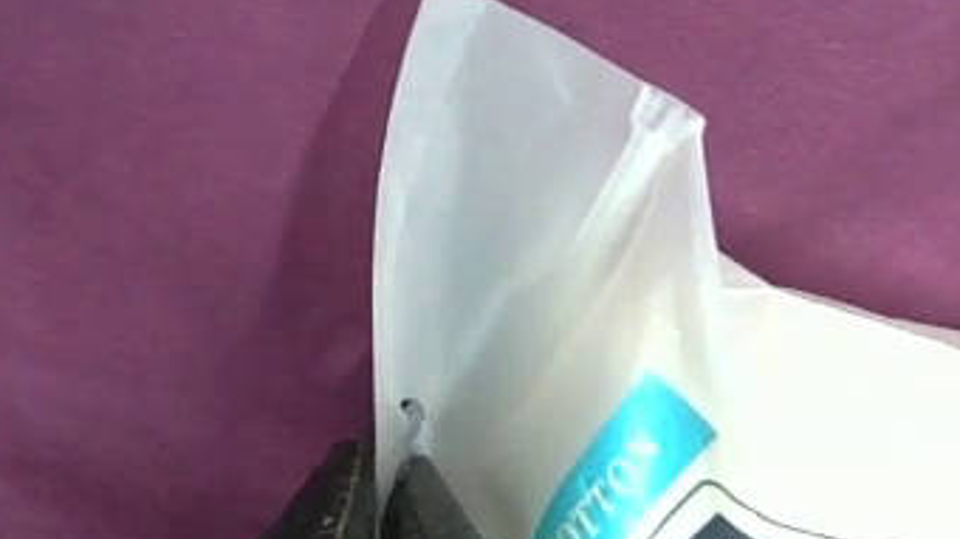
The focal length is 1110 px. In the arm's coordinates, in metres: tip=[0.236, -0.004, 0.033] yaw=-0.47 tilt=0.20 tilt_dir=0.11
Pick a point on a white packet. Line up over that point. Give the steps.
White packet: pixel (746, 472)
Going straight down, the gripper lands at: (367, 390)
Gap right in the image ≈ 0.040 m
Gap up in the image ≈ 0.016 m, after correcting for the viewing angle (in raw pixels, the point is below the landing spot)
Image right, in the arm's axes = (cos(yaw), sin(yaw)) = (cos(-0.47), sin(-0.47)) = (0.892, -0.453)
Image up, in the arm's axes = (-sin(yaw), cos(yaw)) = (0.453, 0.892)
Move = gap right × image right + gap up × image up = 0.040 × (0.892, -0.453) + 0.016 × (0.453, 0.892) = (0.043, -0.004) m
Goal = tip + move = (0.236, -0.004) + (0.043, -0.004) = (0.279, -0.008) m
Distance to move = √(0.043² + (-0.004)²) = 0.043 m
Lined up already (within 0.02 m)? 0.043 ≥ 0.02, so no
